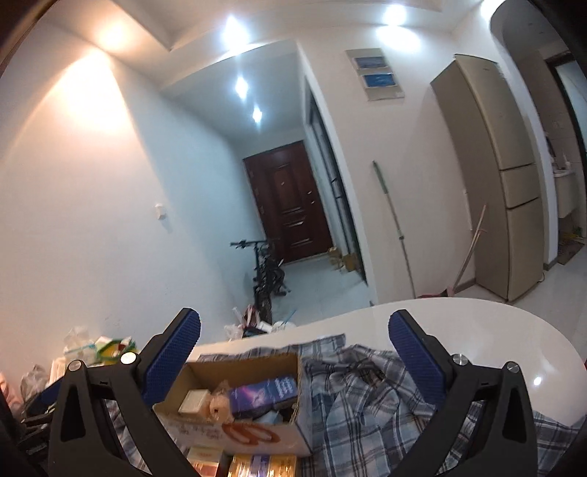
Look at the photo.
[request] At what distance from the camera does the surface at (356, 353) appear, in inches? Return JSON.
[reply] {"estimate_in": 13.1}
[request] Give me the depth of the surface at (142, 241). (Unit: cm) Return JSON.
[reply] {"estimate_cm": 106.7}
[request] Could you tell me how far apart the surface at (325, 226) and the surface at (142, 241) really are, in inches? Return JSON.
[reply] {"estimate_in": 134.7}
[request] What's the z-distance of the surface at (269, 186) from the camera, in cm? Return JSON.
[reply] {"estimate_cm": 407.6}
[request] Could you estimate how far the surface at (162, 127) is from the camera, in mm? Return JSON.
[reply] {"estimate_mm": 1427}
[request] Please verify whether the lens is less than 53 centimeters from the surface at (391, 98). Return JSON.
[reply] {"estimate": false}
